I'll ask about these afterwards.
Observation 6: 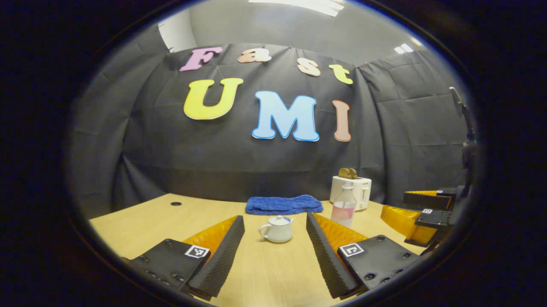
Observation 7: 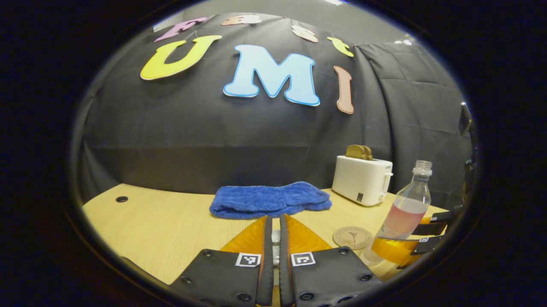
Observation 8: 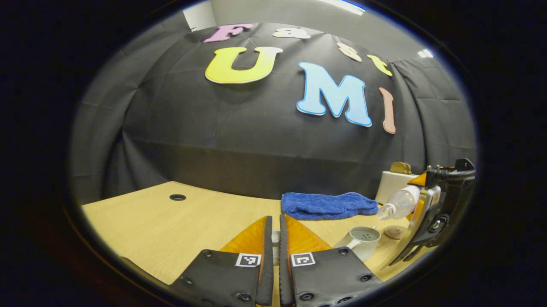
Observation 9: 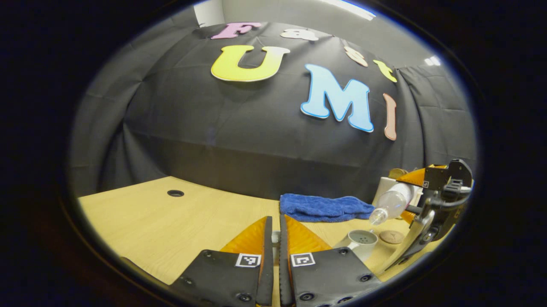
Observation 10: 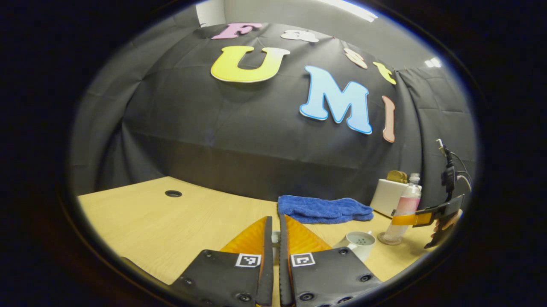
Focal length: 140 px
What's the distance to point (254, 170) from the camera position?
50.4 cm

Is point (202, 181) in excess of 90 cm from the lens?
no

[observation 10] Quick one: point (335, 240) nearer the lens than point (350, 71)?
yes

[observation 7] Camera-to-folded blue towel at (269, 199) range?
38.9 cm

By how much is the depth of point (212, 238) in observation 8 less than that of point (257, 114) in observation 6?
51.4 cm

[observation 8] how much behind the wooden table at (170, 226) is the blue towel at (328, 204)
22.1 cm

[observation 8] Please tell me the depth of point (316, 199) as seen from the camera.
47.3 cm

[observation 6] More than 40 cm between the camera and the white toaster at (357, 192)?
yes

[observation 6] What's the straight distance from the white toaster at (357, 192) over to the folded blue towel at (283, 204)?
34.6 cm

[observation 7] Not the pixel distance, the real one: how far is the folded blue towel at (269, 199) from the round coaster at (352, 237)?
26.3 cm

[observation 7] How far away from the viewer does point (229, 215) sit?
30.9 cm

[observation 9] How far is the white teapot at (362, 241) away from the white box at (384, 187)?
43.9 cm

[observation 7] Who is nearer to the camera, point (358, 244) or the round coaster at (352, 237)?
point (358, 244)

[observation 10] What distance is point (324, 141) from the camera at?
52.2 cm

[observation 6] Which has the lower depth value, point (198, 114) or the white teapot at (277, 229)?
the white teapot at (277, 229)

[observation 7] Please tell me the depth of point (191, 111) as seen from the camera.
38.2 cm

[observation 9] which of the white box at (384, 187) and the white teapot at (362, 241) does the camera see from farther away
the white box

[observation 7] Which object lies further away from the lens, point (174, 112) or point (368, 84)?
point (368, 84)

